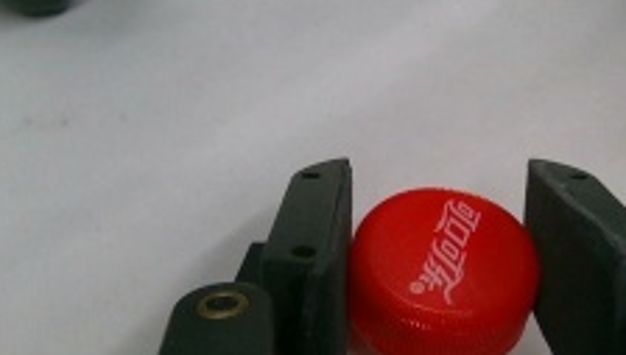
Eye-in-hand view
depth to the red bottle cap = 3.3 inches.
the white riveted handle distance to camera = Not found.
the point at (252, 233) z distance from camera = 4.6 inches.
